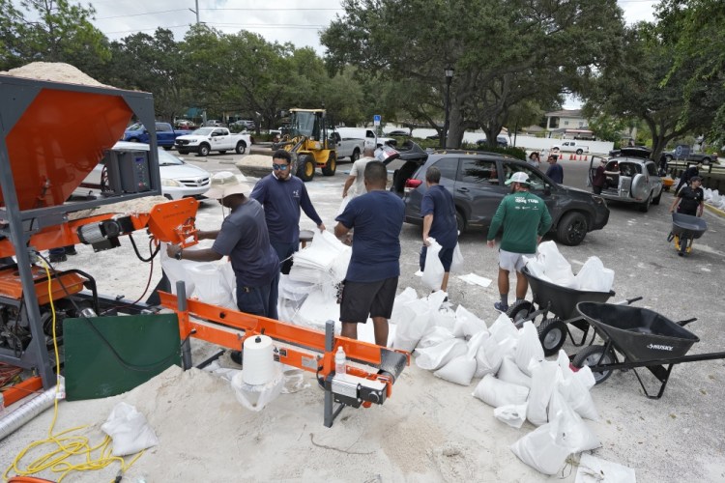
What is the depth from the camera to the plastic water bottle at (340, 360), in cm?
269.1
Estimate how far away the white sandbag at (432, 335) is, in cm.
411.3
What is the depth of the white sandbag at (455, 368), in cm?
372.9
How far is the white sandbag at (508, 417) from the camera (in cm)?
323.6
